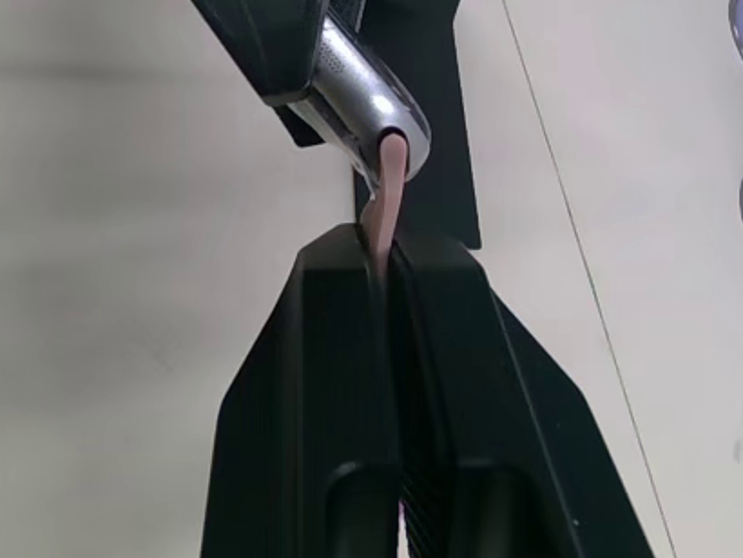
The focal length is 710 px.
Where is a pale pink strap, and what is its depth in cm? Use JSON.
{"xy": [379, 218], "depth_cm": 7.9}
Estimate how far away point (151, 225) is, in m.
0.182
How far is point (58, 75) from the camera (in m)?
0.180
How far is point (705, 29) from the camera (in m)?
0.426
